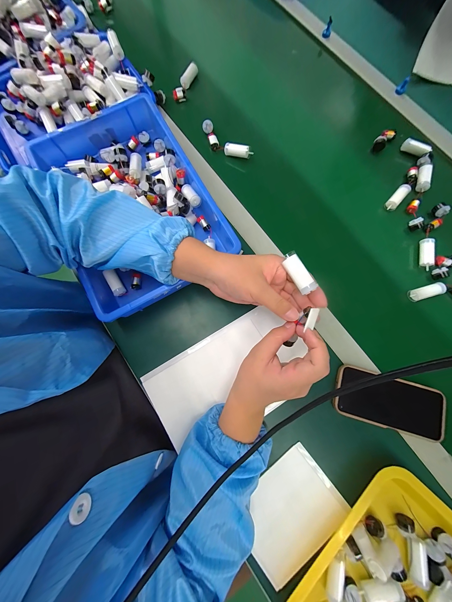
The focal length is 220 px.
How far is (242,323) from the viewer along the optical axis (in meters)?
0.371

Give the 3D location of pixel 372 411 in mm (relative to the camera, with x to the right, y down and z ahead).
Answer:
(231, 174, 339)

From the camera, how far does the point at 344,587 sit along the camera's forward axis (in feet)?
0.938

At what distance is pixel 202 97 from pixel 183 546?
80.3 cm

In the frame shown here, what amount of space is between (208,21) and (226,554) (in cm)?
140.8

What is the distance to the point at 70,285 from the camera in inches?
14.23

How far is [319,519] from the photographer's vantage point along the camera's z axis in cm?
31.7

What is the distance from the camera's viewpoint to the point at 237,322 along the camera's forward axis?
1.218 ft

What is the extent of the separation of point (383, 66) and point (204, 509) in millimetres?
1108

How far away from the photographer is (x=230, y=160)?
0.473m

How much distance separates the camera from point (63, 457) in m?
0.196

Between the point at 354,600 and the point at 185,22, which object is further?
the point at 185,22

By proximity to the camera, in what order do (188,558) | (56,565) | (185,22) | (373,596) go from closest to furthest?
(56,565) → (188,558) → (373,596) → (185,22)

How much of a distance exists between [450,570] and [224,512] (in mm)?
337

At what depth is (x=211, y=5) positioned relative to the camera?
729 millimetres

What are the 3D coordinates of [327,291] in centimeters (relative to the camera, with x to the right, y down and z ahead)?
(27.5, -2.7, 58.2)

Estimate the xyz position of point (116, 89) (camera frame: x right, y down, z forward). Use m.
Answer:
(-0.226, -0.438, 0.444)

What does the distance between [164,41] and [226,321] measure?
113.4 centimetres

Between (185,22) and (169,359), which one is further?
(185,22)

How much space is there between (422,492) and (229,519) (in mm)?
264

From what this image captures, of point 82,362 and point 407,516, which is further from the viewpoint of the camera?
point 407,516

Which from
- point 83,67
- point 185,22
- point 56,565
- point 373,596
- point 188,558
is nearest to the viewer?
point 56,565

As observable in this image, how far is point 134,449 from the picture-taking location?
0.282 metres
